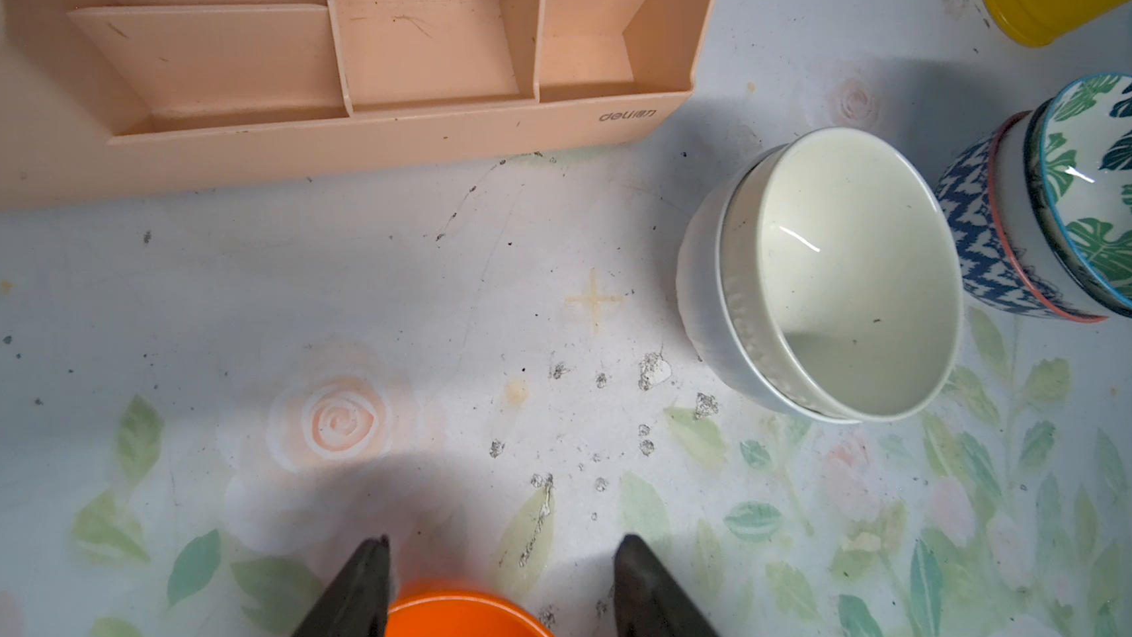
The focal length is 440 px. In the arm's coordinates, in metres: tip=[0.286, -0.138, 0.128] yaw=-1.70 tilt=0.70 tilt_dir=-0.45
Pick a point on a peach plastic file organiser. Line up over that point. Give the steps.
Peach plastic file organiser: at (142, 30)
Where the gripper would land: (440, 449)
Offset right in the picture ≈ -0.107 m
Offset up in the picture ≈ 0.136 m
Picture right, in the arm's axes = (cos(yaw), sin(yaw)) = (cos(-1.70), sin(-1.70)) = (-0.129, -0.992)
Picture up, in the arm's axes = (-sin(yaw), cos(yaw)) = (0.992, -0.129)
Move = offset right × picture right + offset up × picture up = -0.107 × (-0.129, -0.992) + 0.136 × (0.992, -0.129) = (0.149, 0.089) m
Goal = tip + move = (0.286, -0.138) + (0.149, 0.089) = (0.435, -0.049) m
Distance to move = √(0.149² + 0.089²) = 0.174 m
Lined up before the move (within 0.02 m)? 0.174 ≥ 0.02, so no
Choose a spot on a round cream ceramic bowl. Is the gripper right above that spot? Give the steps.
Round cream ceramic bowl: at (843, 292)
Where the gripper would land: (440, 449)
Offset right in the picture ≈ 0.194 m
Offset up in the picture ≈ 0.068 m
Picture right, in the arm's axes = (cos(yaw), sin(yaw)) = (cos(-1.70), sin(-1.70)) = (-0.129, -0.992)
Picture up, in the arm's axes = (-sin(yaw), cos(yaw)) = (0.992, -0.129)
Move = offset right × picture right + offset up × picture up = 0.194 × (-0.129, -0.992) + 0.068 × (0.992, -0.129) = (0.042, -0.201) m
Goal = tip + move = (0.286, -0.138) + (0.042, -0.201) = (0.328, -0.339) m
Distance to move = √(0.042² + (-0.201)²) = 0.205 m
Lined up (within 0.02 m)? 0.205 ≥ 0.02, so no
